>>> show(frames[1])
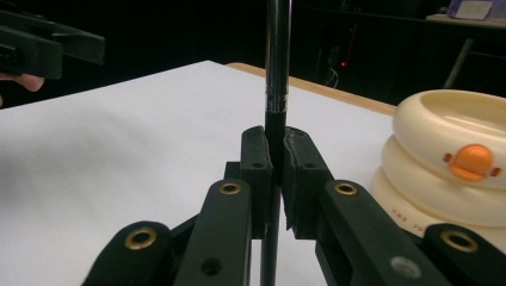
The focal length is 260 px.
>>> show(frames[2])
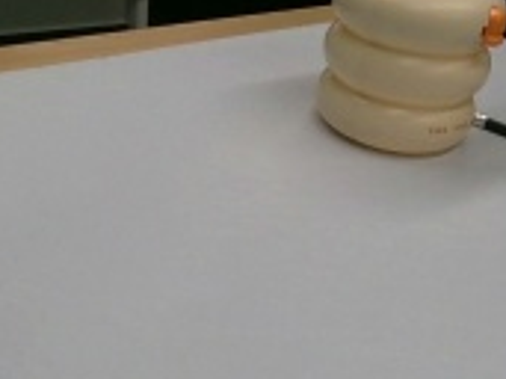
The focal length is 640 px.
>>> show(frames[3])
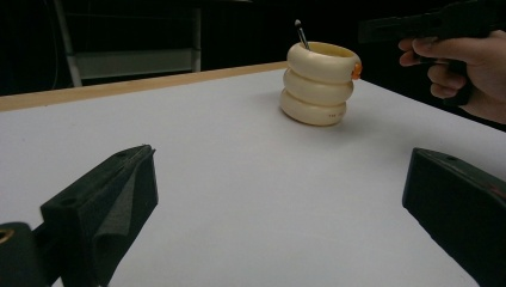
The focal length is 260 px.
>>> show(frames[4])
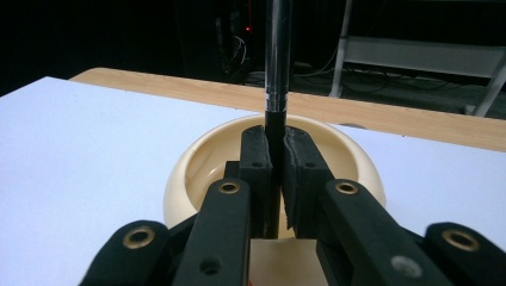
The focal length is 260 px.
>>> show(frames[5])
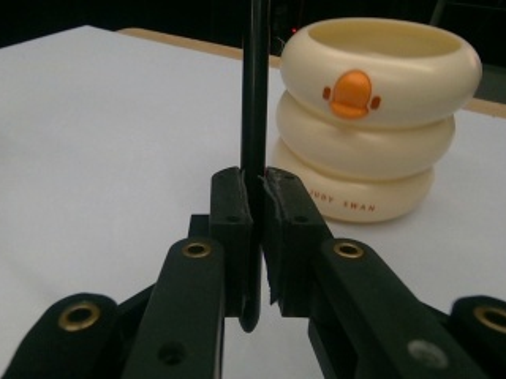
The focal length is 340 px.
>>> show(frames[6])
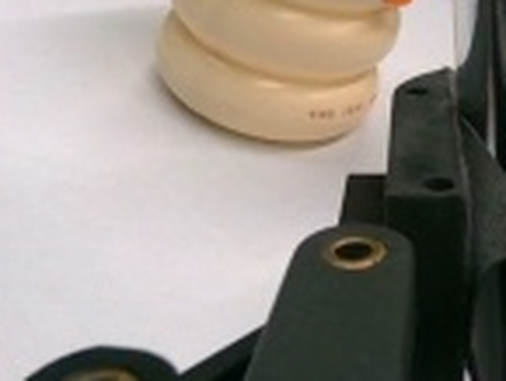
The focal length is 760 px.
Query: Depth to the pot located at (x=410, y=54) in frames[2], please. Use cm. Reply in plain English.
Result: Measured from the camera, the pot located at (x=410, y=54) in frames[2] is 36.4 cm away.
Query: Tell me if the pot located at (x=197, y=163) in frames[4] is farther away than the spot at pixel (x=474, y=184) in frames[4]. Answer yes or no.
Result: No.
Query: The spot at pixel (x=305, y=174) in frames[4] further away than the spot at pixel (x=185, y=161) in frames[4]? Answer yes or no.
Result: No.
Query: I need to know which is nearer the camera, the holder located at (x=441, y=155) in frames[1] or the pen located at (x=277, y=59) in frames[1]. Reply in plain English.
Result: Weighing the holder located at (x=441, y=155) in frames[1] against the pen located at (x=277, y=59) in frames[1] for camera distance, the nearer is the pen.
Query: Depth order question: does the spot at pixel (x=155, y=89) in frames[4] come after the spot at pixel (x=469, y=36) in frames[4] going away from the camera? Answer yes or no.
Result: No.
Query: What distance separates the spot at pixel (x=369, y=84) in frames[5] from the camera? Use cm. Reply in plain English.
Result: From the look of it, the spot at pixel (x=369, y=84) in frames[5] is 15.7 cm from the camera.
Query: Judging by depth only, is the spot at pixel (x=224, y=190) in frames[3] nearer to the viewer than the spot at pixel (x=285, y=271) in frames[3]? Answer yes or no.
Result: No.
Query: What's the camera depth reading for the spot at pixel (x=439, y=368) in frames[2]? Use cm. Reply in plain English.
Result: Along the camera's viewing axis, the spot at pixel (x=439, y=368) in frames[2] is 25.5 cm out.
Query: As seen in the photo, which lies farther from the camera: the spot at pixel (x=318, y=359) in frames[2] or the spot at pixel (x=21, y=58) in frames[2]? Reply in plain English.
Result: For the spot at pixel (x=318, y=359) in frames[2] versus the spot at pixel (x=21, y=58) in frames[2], the deeper object is the spot at pixel (x=21, y=58) in frames[2].
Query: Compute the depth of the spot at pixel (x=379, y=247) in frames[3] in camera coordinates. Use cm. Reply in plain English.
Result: The spot at pixel (x=379, y=247) in frames[3] is at a depth of 21.4 cm.
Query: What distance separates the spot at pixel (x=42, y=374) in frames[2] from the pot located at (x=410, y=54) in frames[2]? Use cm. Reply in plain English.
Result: distance from the spot at pixel (x=42, y=374) in frames[2] to the pot located at (x=410, y=54) in frames[2] is roughly 25.6 cm
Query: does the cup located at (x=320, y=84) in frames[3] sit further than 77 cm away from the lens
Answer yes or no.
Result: No.
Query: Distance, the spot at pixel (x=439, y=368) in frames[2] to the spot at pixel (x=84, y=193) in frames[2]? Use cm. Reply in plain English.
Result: The distance separating the spot at pixel (x=439, y=368) in frames[2] and the spot at pixel (x=84, y=193) in frames[2] is roughly 18.7 cm.
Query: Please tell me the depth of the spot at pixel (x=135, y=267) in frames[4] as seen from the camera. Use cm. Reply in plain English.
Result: From the look of it, the spot at pixel (x=135, y=267) in frames[4] is 4.9 cm from the camera.
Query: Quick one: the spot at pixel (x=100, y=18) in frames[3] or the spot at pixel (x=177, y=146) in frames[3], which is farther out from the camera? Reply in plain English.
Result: Between the spot at pixel (x=177, y=146) in frames[3] and the spot at pixel (x=100, y=18) in frames[3], the one lying at greater depth is the spot at pixel (x=100, y=18) in frames[3].
